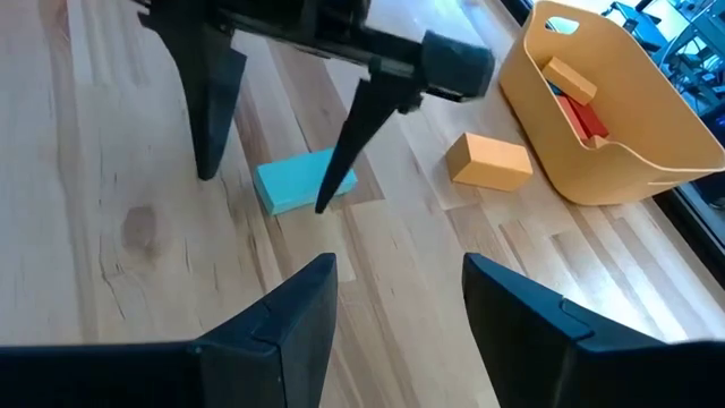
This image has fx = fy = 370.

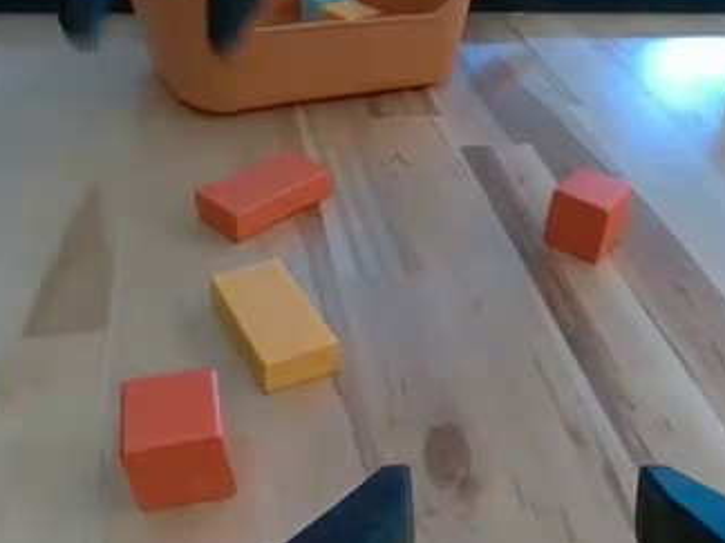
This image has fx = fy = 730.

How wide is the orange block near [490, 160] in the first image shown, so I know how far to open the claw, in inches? about 1.6 inches
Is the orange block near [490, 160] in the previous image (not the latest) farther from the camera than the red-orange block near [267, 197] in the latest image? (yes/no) no
